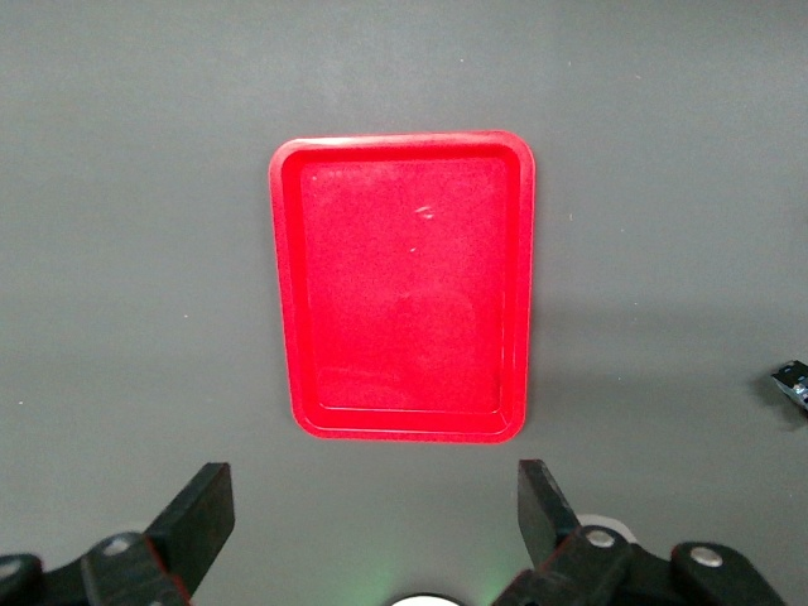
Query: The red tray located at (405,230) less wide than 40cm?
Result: Yes
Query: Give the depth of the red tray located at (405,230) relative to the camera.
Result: Somewhere near 52.1cm.
